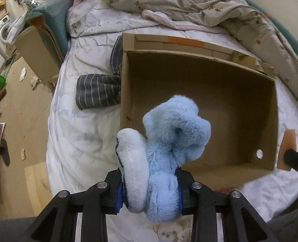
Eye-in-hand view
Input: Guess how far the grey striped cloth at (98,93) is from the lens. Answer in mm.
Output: 278 millimeters
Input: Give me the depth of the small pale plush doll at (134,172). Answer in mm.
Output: 81 millimeters
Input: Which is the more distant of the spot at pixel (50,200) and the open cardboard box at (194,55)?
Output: the spot at pixel (50,200)
